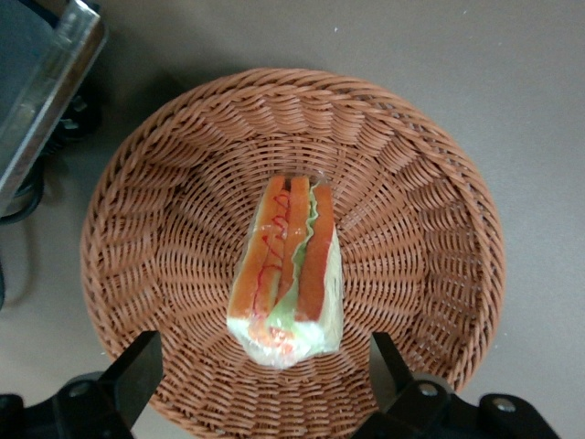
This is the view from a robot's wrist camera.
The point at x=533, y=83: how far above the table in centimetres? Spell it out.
zero centimetres
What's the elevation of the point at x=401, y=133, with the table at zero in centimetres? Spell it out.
five centimetres
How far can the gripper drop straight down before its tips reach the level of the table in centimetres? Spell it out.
fourteen centimetres
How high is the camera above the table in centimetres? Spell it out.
twenty-eight centimetres
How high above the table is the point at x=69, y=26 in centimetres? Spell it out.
eight centimetres
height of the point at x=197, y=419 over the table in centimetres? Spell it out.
five centimetres
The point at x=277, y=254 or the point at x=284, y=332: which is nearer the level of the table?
the point at x=277, y=254
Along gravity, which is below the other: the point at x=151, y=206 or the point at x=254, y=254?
the point at x=151, y=206
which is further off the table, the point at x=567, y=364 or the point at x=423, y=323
the point at x=423, y=323
